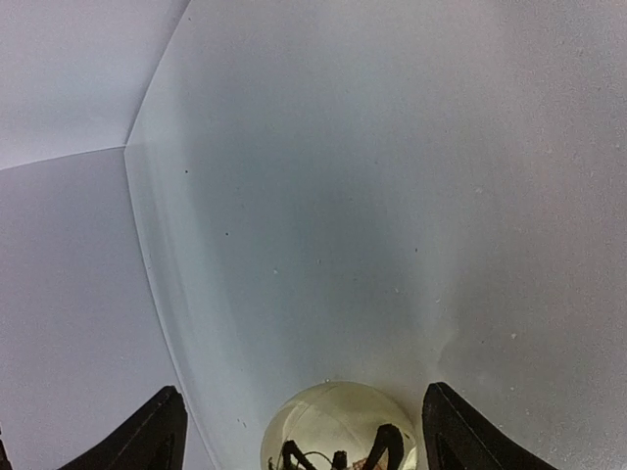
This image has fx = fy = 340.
### Give the depth of the point at (50,70) relative to the camera. Roughly is fine. Spell it out.
twenty-four centimetres

### how far is the point at (553,289) from the point at (198,439) in real life
Roughly is fine. Spell it out.
seventy-five centimetres

### Taking 60 centimetres as the threshold, is the point at (195,371) beyond it from the camera?
no

### the depth at the point at (446,288)? Roughly is fine. Spell it out.
nine centimetres

